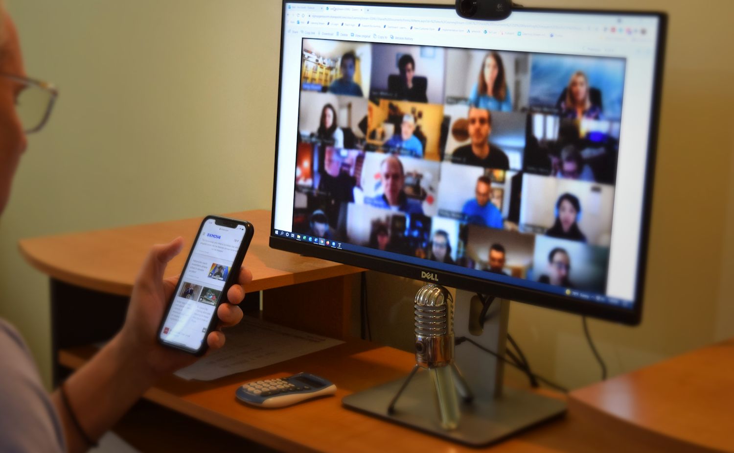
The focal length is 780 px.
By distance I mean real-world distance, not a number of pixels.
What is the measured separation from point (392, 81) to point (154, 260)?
1.22 ft

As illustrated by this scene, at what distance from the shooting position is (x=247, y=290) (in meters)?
1.00

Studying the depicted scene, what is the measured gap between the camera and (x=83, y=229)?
2076mm

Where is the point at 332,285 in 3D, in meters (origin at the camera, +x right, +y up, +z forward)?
(-0.05, -0.09, 1.20)

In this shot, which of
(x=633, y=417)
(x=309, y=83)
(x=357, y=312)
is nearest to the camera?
(x=633, y=417)

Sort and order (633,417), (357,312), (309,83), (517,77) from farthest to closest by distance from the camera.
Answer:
(357,312) > (309,83) > (517,77) > (633,417)

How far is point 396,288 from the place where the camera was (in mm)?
1229

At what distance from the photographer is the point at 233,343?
115cm

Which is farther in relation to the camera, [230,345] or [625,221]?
[230,345]

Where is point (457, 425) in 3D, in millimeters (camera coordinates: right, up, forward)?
(98, -216, 849)

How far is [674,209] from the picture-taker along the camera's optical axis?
953 mm

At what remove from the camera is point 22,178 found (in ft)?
7.45

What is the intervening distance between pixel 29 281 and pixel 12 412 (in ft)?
5.93

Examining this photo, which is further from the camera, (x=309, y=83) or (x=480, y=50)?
(x=309, y=83)

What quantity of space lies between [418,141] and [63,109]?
148 centimetres

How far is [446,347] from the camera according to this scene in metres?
0.91

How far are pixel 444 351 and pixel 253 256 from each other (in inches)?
14.2

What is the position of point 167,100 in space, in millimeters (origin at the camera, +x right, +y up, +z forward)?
(-442, 279, 1729)

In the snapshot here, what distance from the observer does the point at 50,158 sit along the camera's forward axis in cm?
216

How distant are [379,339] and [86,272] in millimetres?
470

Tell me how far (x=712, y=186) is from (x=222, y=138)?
38.4 inches

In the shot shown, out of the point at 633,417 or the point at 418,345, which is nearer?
the point at 633,417

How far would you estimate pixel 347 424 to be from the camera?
0.88 metres
